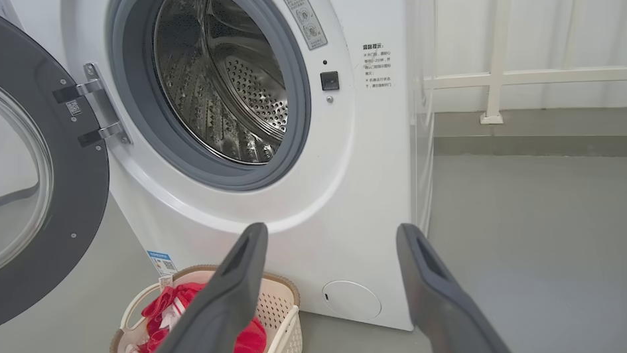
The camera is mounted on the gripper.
Checking the spot at pixel column 215, row 46 against the spot at pixel column 145, row 310, the one with less depth is the spot at pixel column 145, row 310.
The camera sees the spot at pixel column 485, row 95 at a depth of 1064 millimeters.
The z-distance from the camera to the spot at pixel column 387, row 14 is 313 millimeters.
Judging by eye, the spot at pixel column 450, row 76 is 1036 millimeters from the camera.
